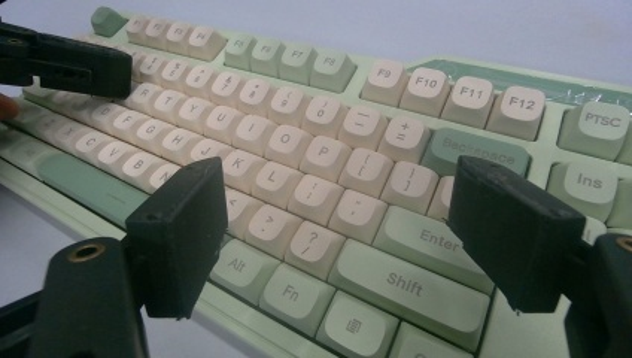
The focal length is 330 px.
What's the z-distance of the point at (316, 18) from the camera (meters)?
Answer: ~0.250 m
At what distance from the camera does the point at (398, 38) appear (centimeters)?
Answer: ~22.2 cm
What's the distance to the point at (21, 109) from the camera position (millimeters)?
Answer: ~193 mm
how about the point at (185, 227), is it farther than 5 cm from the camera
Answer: Yes
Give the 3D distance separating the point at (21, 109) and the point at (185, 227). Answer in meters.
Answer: ~0.199 m
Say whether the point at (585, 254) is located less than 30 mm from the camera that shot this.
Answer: No
